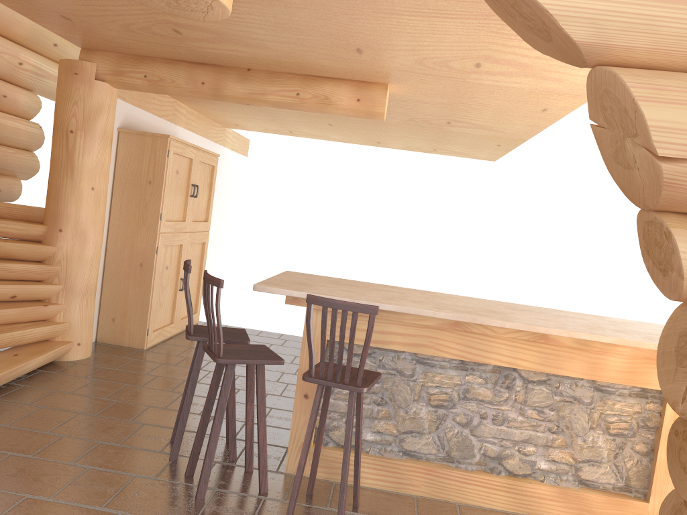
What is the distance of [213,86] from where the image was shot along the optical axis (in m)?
5.62

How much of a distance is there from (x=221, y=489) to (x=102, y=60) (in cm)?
417

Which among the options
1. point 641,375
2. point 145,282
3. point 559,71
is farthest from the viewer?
point 145,282

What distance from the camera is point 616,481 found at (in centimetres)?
387

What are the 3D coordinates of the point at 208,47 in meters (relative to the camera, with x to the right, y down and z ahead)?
(-1.14, -1.78, 5.04)

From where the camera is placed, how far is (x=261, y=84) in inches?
219

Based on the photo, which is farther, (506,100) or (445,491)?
(506,100)

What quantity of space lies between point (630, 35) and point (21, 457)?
4.02 metres

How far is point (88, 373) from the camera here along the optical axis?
5576 mm

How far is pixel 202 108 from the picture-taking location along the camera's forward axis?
854 centimetres

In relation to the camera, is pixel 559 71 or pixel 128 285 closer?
pixel 559 71

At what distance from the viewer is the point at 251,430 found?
3.91 meters

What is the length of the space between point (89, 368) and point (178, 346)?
1.39 metres

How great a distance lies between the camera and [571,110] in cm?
555

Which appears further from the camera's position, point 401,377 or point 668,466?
point 401,377

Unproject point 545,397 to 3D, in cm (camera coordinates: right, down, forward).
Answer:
(132, 92, 388)

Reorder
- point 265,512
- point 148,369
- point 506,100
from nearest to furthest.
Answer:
point 265,512, point 506,100, point 148,369

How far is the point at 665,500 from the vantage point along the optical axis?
2.49 meters

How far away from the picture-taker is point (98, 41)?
538 cm

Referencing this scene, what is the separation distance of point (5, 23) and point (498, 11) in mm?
5809

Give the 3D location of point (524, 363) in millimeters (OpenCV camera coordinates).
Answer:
(1169, 687, 3846)

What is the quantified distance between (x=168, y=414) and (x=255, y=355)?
1602 millimetres

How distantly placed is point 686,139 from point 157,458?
357 cm
